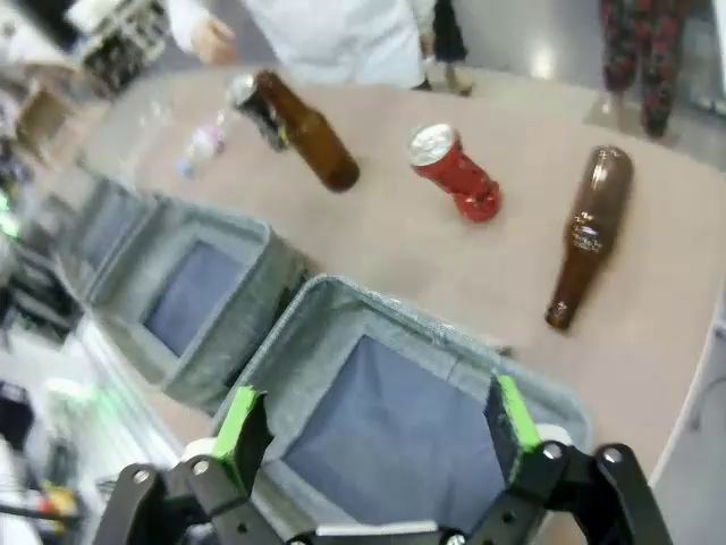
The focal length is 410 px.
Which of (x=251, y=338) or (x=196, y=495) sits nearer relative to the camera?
(x=196, y=495)

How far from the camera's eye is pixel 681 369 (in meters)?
0.290

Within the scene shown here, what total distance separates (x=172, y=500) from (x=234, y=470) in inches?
0.76

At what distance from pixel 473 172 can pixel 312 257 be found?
0.228 m

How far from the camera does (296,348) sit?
1.347 feet

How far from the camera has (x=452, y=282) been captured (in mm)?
422

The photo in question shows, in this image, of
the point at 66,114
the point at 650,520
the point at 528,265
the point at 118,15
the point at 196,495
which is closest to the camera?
the point at 650,520

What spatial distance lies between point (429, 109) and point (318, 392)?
1.331ft

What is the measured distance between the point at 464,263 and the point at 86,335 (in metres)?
0.991

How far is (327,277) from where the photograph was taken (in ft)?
1.237

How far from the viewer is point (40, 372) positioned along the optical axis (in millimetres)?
727

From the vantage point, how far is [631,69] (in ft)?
3.291

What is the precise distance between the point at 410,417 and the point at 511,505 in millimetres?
309

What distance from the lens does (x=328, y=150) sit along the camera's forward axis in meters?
0.481

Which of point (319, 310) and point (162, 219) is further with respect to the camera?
point (162, 219)

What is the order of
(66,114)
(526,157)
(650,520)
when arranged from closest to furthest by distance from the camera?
1. (650,520)
2. (526,157)
3. (66,114)

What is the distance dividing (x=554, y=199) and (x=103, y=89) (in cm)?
533.6

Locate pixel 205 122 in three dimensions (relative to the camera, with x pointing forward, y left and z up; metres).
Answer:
(0.802, 0.342, 0.346)

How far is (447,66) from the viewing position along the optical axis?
1594mm

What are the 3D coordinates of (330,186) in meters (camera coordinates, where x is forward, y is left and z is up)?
(0.533, 0.044, 0.125)

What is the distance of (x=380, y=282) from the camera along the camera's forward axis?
45.7 centimetres

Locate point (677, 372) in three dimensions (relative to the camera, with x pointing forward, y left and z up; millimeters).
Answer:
(291, -285, -83)
